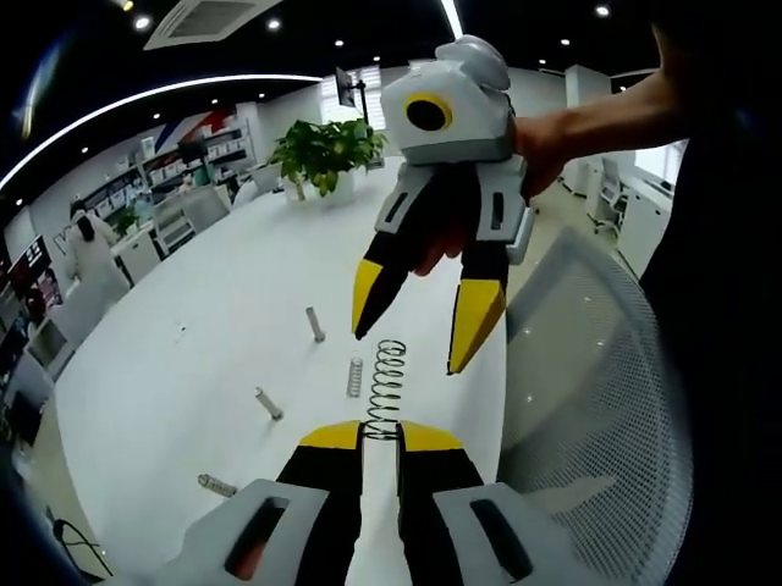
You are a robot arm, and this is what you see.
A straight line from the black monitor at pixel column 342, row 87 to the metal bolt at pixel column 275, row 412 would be 2269 millimeters long.
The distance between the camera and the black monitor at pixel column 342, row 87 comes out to 1515 millimeters.
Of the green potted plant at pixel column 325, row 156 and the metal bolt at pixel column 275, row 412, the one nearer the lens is the metal bolt.
